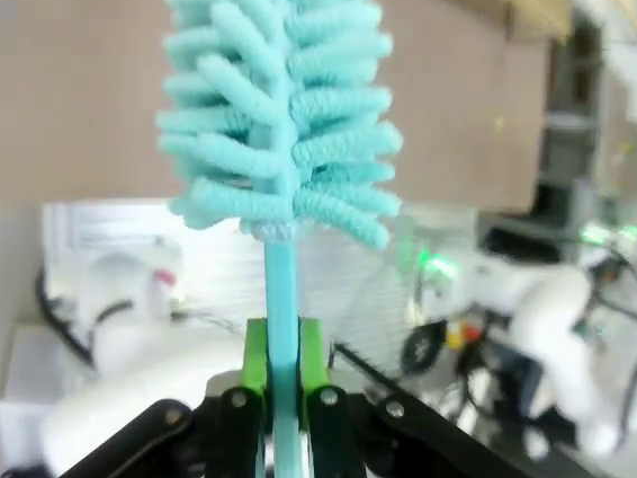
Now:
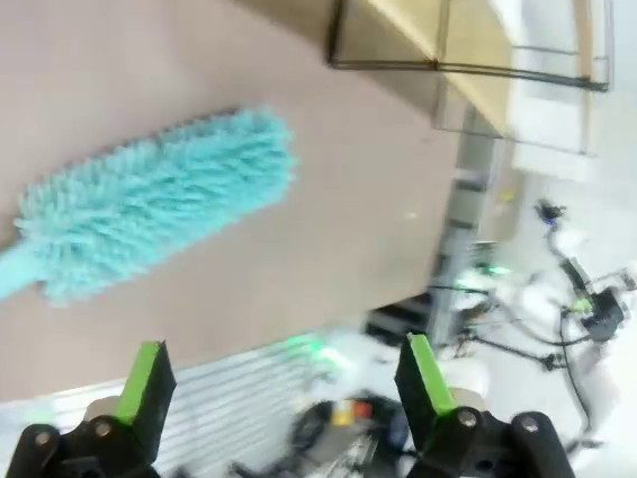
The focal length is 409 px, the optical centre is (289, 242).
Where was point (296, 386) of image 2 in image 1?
[408, 296]
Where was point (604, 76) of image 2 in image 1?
out of view
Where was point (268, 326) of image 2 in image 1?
hidden
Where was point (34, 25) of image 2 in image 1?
out of view
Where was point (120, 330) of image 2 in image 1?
hidden
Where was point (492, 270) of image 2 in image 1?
[620, 227]
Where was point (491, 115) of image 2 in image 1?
[543, 18]
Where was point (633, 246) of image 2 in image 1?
out of view
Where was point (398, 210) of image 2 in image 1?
[485, 117]
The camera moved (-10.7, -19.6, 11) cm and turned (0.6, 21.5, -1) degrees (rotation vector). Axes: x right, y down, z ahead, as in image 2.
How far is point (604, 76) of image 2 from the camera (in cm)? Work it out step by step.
Match in image 1: out of view, so can't triangulate
Depth by eye ≈ 29.2 cm
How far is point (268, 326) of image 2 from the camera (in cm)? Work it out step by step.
Match in image 1: hidden, so can't triangulate
Depth by eye ≈ 57.9 cm
